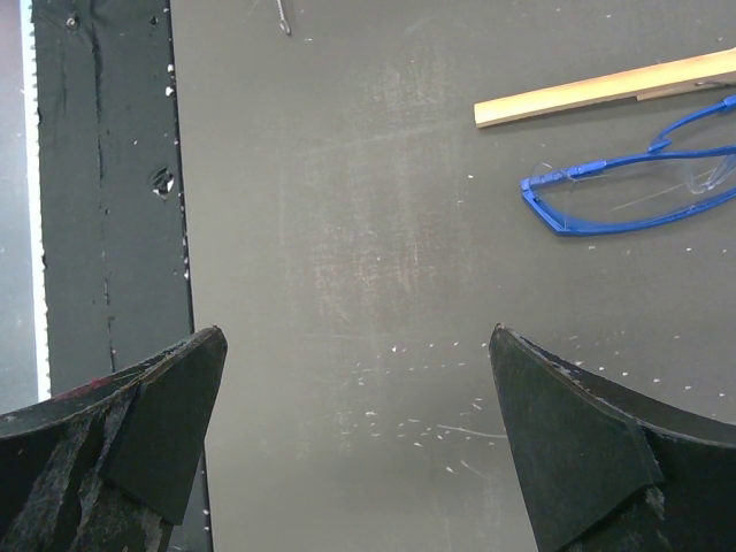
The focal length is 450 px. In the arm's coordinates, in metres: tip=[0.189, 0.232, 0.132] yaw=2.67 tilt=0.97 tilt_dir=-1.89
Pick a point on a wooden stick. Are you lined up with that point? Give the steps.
Wooden stick: at (681, 75)
Where the gripper would land if it went straight down: (402, 331)
Gap right in the image ≈ 0.147 m
Gap up in the image ≈ 0.133 m
Image right, in the arm's axes = (cos(yaw), sin(yaw)) = (cos(2.67), sin(2.67)) = (-0.891, 0.454)
Image up, in the arm's axes = (-sin(yaw), cos(yaw)) = (-0.454, -0.891)
Move = gap right · image right + gap up · image up = 0.147 · (-0.891, 0.454) + 0.133 · (-0.454, -0.891) = (-0.191, -0.052) m
New position = tip + move = (0.189, 0.232) + (-0.191, -0.052) = (-0.002, 0.180) m
Length of the move = √((-0.191)² + (-0.052)²) = 0.198 m
Lined up (within 0.02 m)? 0.198 ≥ 0.02, so no
